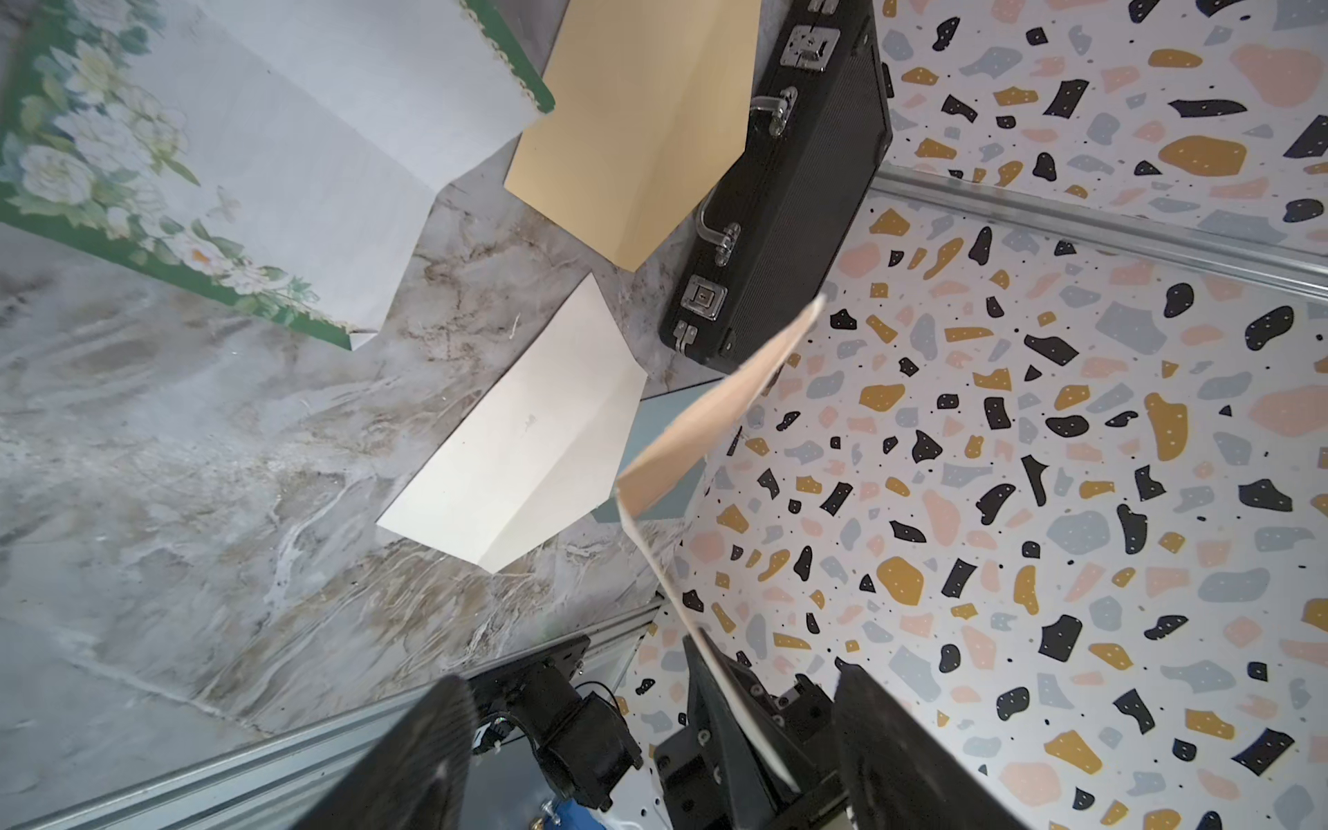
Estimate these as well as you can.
the black case z-depth - 15.3 inches
the cream envelope near x=519, y=474 max extent - 8.5 inches
